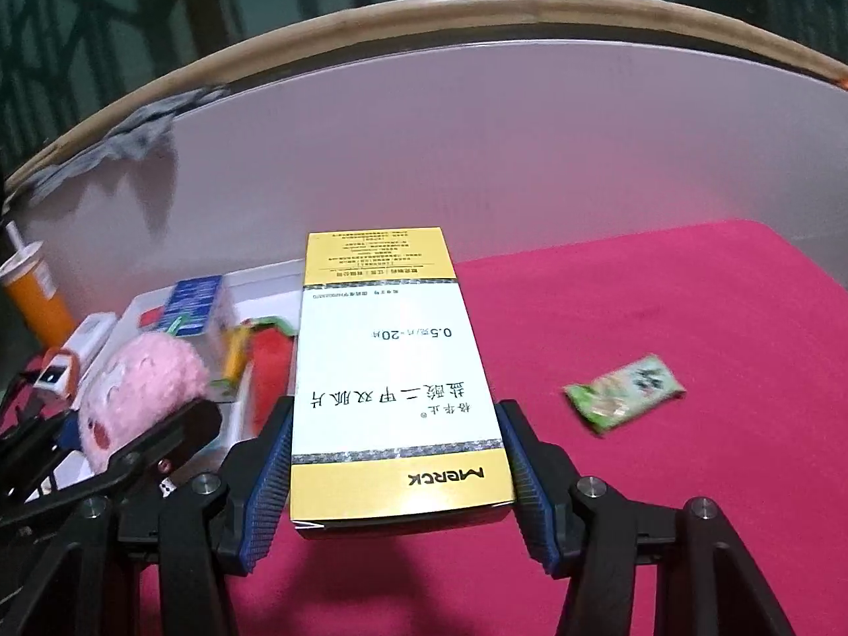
If the centre marker had to be moved to sit on the plush, should the marker go right or left?
Options: right | left
left
If you packed items into a bag while scanning the picture left to right, would the green snack packet at (625, 392) go in after the plush?
Options: yes | no
yes
If the camera faces along -z, as in OpenGL, which would have the larger z coordinate, the plush or the green snack packet at (625, 392)?
Options: the plush | the green snack packet
the plush
